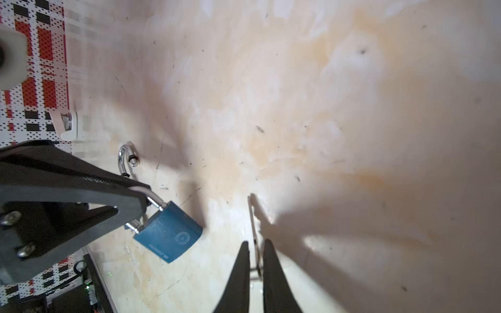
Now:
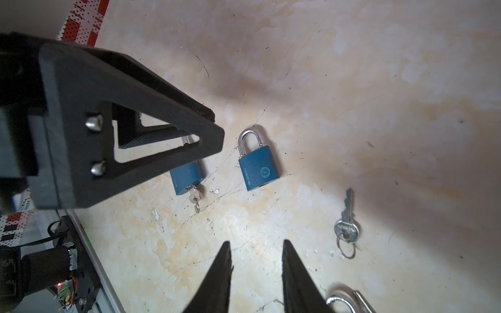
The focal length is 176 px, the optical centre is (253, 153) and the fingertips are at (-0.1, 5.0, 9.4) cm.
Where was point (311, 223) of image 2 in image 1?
[227, 247]
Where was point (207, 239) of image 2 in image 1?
[159, 270]
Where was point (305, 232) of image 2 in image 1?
[224, 258]
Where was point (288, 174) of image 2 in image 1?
[198, 188]
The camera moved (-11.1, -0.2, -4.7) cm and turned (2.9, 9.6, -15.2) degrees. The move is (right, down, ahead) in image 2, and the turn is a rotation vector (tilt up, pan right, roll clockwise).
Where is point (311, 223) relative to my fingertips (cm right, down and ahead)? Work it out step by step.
Same point in image 1: (227, 247)
Lens distortion: small
With the camera's turn undone = (227, 247) rotated by (-2.9, -9.6, 15.2) degrees = (167, 249)
Parallax in x = 167 - 311 = -144 px
Pixels from centre = 167 - 253 = -86 px
Depth = (focal length · move right - pixels from centre · move ahead) / parallax = (176 · (-11.1) - (-86) · (-4.7)) / (-144) = (-1953.6 - 404.2) / (-144) = -2357.8 / (-144) = 16.4 cm
Right of the camera ≈ 5.3 cm
Down from the camera ≈ 6.2 cm
From the fingertips = (right, down, depth) - fingertips = (5.3, 6.2, 16.4) - (-0.1, 5.0, 9.4) = (5.4, 1.2, 7.0) cm
Would the fingertips close on that exact spot? no
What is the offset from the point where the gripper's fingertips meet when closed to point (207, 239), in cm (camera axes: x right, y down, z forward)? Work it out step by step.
Same point in image 1: (159, 270)
Lens distortion: small
With the camera's turn undone = (159, 270) rotated by (-2.9, -9.6, 15.2) degrees = (78, 262)
Parallax in x = 78 - 207 = -129 px
Pixels from centre = 78 - 253 = -175 px
Depth = (focal length · move right - pixels from centre · move ahead) / parallax = (176 · (-11.1) - (-175) · (-4.7)) / (-129) = (-1953.6 - 822.5) / (-129) = -2776.1 / (-129) = 21.5 cm
Right of the camera ≈ -5.6 cm
Down from the camera ≈ 9.9 cm
From the fingertips = (right, down, depth) - fingertips = (-5.6, 9.9, 21.5) - (-0.1, 5.0, 9.4) = (-5.5, 4.9, 12.1) cm
Would the fingertips close on that exact spot? no
